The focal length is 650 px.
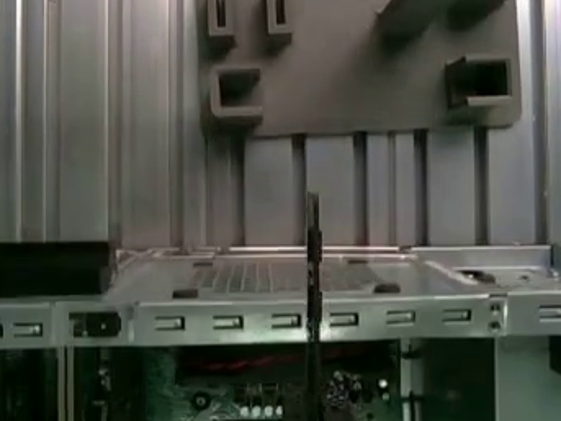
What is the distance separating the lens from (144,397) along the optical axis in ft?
1.323

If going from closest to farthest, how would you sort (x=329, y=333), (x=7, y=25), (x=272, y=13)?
(x=329, y=333), (x=272, y=13), (x=7, y=25)

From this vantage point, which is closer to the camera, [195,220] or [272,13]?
[272,13]

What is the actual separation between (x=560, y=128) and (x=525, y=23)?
7.3 centimetres

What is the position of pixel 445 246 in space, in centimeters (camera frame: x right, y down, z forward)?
(10.7, 2.3, 42.4)

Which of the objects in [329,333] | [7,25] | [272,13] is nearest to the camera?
[329,333]

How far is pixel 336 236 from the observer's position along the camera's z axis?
422mm

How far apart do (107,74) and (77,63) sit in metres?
0.020

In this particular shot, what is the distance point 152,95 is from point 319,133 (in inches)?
4.33

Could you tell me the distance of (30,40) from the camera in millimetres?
409

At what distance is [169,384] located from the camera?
16.10 inches

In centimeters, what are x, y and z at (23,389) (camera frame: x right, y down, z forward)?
(-15.6, 10.8, 40.2)

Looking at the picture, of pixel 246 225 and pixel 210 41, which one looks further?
pixel 246 225

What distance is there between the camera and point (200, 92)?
41.2cm

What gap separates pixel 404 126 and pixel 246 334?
213 mm

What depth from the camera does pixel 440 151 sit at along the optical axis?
0.421 meters

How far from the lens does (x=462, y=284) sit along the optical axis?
278 millimetres

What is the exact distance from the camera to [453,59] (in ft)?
1.350

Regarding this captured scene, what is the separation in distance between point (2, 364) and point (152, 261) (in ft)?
0.398

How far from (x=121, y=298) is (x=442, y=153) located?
0.246m

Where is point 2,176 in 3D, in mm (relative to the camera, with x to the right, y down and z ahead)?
(-178, -22, 413)

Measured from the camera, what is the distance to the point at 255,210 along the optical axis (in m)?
0.418

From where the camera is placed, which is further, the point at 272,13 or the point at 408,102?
the point at 408,102
